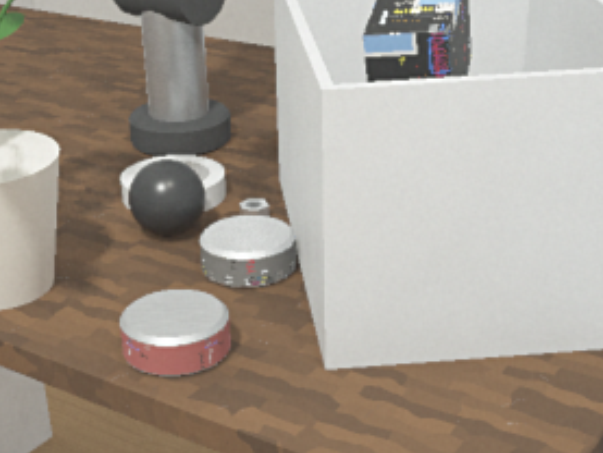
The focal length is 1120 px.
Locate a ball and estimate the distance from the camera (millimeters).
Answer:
(166, 197), 1028 millimeters

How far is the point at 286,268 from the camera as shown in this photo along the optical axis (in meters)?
0.980

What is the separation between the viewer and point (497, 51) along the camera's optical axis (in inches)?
45.41

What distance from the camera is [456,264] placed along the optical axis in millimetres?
826

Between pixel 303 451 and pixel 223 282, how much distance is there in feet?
0.819

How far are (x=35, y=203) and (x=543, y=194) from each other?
0.405m

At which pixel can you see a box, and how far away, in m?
[421,20], 0.829 m

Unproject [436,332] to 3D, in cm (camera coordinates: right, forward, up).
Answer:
(10.2, 84.8, -8.0)

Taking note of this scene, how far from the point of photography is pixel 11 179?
2.926 feet

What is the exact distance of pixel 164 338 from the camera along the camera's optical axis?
830 millimetres

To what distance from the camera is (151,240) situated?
106.6 centimetres

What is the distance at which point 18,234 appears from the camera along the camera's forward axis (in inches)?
36.14

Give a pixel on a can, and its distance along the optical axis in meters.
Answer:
(249, 251), 0.960 meters

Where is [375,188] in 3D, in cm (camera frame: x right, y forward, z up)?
(5.2, 79.3, 2.6)

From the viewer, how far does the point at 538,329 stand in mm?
857
